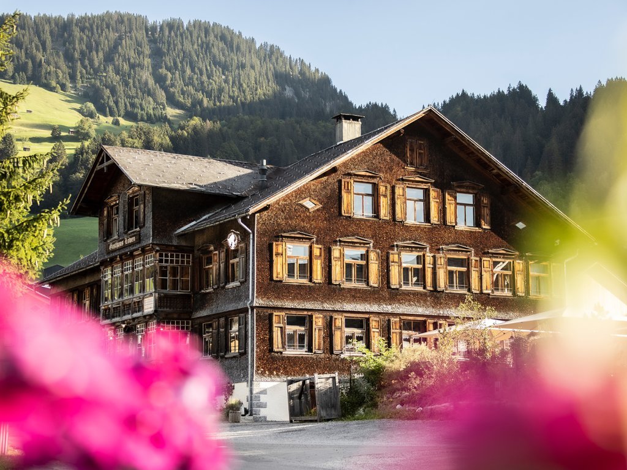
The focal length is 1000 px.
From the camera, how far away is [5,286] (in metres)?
1.20

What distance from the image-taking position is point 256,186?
4297 centimetres

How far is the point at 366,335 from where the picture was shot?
3806cm

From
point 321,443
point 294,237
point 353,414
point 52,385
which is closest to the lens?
point 52,385

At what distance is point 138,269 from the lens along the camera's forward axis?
4112 cm

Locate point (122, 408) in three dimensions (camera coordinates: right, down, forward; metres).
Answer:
(-0.21, 0.19, 1.12)

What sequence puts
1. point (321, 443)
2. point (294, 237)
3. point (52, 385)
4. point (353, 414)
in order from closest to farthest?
1. point (52, 385)
2. point (321, 443)
3. point (353, 414)
4. point (294, 237)

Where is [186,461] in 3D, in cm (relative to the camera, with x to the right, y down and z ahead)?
(-15, 27, 119)

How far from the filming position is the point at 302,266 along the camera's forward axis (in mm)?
37531

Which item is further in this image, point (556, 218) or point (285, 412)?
point (556, 218)

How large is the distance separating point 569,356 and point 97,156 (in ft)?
141

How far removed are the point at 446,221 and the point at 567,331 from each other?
19784 mm

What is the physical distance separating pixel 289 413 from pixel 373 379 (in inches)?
136

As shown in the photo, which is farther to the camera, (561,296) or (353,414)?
(561,296)

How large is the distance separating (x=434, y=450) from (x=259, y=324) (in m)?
17.8

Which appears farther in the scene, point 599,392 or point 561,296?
point 561,296

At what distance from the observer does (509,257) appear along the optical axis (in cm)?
4216

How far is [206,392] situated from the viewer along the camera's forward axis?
1229 mm

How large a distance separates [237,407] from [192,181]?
10213 millimetres

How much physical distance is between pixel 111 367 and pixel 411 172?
39.4 meters

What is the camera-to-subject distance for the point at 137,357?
122cm

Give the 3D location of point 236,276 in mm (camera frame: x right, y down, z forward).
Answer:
(-2877, 1570, 37500)

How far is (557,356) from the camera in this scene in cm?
155
